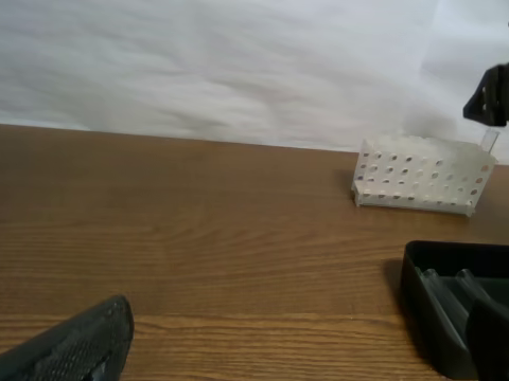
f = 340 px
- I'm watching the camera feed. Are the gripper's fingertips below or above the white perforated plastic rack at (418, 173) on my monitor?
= below
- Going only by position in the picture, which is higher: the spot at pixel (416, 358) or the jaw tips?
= the jaw tips
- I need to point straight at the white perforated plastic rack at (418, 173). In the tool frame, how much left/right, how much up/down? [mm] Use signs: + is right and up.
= +158, -115
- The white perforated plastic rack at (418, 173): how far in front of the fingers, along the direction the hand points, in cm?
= 37.5
